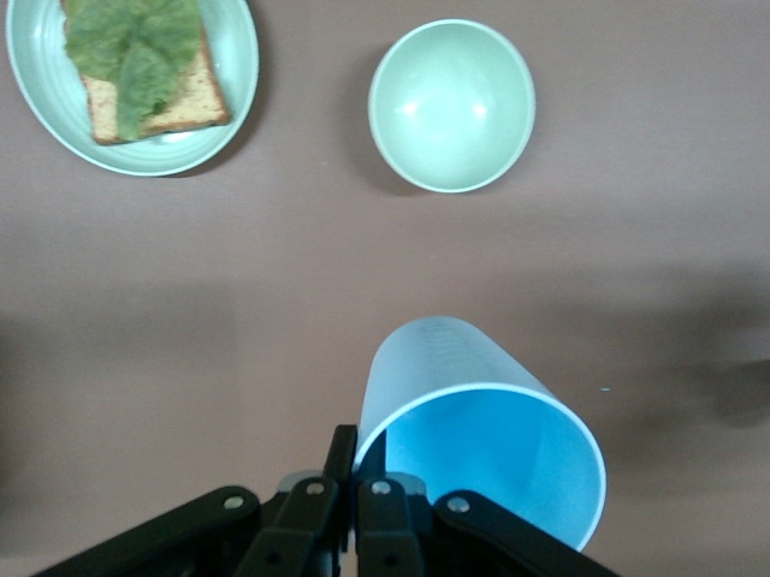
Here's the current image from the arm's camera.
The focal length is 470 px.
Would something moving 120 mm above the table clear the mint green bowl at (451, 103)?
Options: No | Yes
Yes
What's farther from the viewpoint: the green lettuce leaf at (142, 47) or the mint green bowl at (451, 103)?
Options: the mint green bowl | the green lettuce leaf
the mint green bowl
